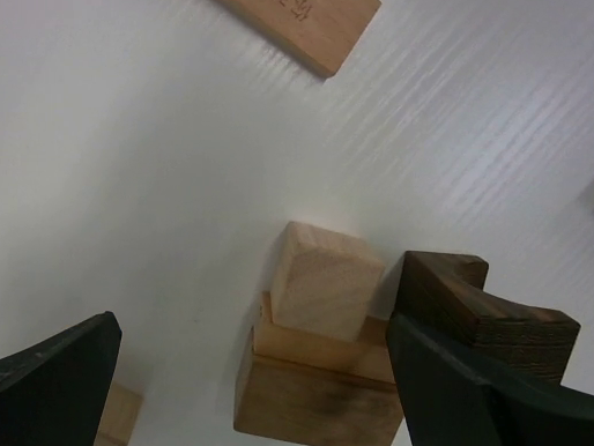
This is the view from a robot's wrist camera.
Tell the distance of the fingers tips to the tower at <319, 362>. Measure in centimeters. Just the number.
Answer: 3.0
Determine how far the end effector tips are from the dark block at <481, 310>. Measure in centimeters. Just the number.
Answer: 7.0
